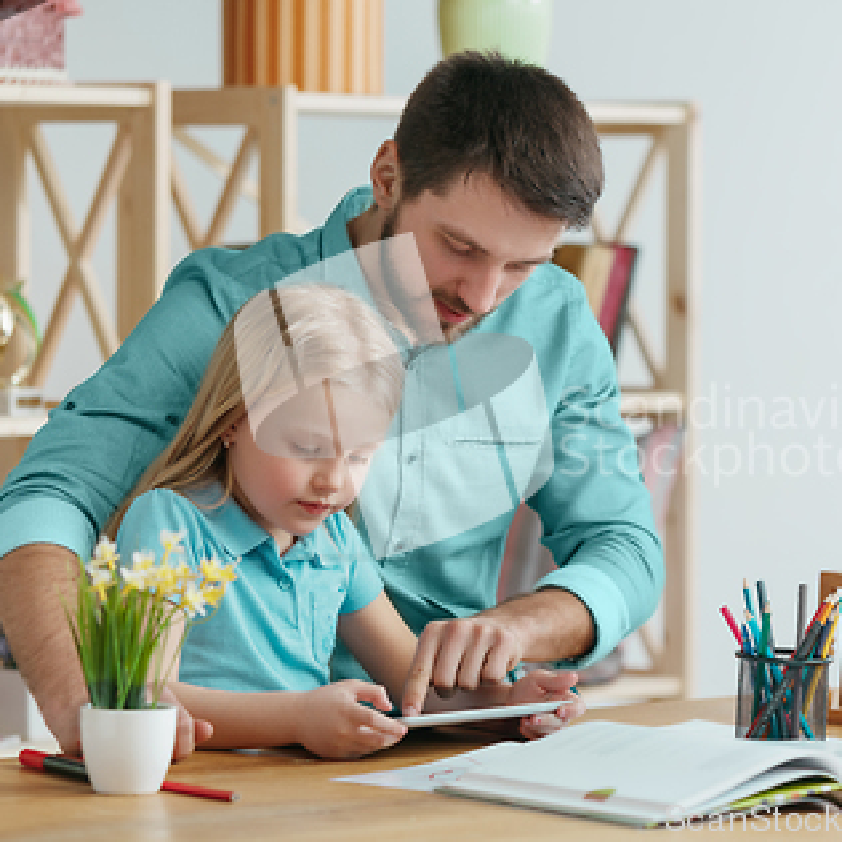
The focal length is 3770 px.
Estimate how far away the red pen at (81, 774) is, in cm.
357.5
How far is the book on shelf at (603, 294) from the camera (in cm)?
540.9
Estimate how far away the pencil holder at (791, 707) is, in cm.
372.4
